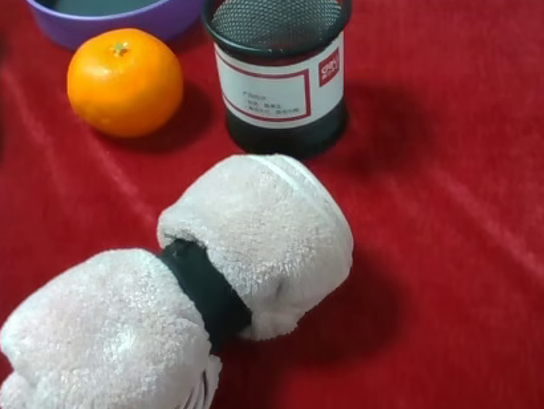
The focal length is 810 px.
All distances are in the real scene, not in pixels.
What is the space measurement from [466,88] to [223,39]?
0.184 metres

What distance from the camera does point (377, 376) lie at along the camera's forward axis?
1.377 ft

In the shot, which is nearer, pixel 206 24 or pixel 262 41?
pixel 206 24

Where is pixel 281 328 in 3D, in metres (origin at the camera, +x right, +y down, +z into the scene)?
(0.005, 0.064, 0.421)

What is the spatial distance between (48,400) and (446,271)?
0.732ft

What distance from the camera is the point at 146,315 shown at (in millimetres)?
367

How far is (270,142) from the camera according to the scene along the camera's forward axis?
19.73 inches

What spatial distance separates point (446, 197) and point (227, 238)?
16.1 cm

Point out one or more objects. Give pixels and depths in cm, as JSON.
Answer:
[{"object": "small red square tag", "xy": [328, 65], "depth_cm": 46.6}]

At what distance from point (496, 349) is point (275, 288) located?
0.401 feet

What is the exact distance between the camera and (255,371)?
0.427 meters

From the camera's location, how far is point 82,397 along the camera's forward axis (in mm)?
347

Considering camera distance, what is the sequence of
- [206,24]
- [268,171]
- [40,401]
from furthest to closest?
[206,24] → [268,171] → [40,401]

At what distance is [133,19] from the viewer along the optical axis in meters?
0.562

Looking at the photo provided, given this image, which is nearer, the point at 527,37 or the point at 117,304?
the point at 117,304

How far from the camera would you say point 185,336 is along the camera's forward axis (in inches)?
14.50

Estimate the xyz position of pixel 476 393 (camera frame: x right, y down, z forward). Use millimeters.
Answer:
(102, 94, 410)

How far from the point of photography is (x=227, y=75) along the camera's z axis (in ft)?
1.565
